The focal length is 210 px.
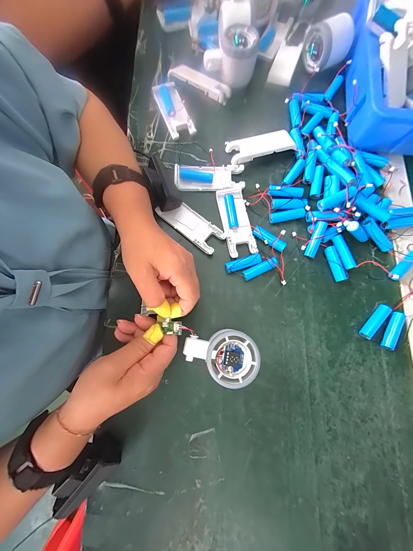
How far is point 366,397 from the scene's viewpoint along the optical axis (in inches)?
10.36

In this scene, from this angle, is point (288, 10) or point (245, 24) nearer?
point (245, 24)

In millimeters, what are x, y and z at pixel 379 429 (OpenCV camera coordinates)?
(214, 190, 255)

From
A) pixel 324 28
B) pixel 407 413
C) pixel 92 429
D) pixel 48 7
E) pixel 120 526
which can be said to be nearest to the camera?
pixel 92 429

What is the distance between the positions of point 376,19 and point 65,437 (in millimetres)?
607

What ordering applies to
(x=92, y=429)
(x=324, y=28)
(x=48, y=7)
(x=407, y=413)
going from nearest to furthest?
(x=92, y=429) < (x=407, y=413) < (x=324, y=28) < (x=48, y=7)

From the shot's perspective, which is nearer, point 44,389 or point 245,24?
point 44,389

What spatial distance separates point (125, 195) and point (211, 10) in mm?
432

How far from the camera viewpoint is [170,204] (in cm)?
28.4

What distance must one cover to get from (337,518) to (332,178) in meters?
0.424

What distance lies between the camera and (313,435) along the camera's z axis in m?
0.255

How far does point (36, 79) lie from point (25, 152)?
0.247 ft

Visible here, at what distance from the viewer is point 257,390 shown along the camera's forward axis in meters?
0.265

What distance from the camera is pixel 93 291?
0.863ft

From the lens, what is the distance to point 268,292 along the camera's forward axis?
292 mm

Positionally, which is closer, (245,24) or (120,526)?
(120,526)

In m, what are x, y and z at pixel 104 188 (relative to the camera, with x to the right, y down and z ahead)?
(-0.124, -0.105, 0.250)

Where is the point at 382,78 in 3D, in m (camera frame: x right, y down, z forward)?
(0.240, -0.268, 0.282)

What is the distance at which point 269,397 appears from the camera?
26.4cm

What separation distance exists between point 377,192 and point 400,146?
7.8 cm

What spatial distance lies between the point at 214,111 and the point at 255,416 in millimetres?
466

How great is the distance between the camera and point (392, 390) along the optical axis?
26.5 cm

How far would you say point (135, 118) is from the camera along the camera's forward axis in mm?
343
